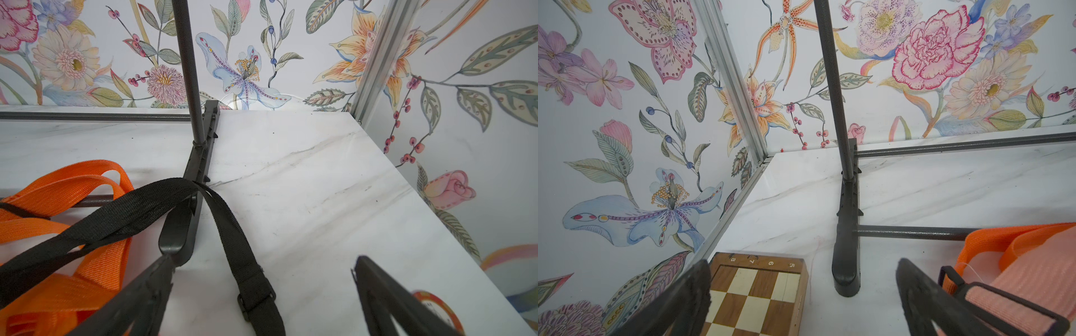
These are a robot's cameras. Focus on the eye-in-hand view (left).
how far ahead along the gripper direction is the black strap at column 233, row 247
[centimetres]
6.9 centimeters
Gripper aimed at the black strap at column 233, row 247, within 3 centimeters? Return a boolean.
False
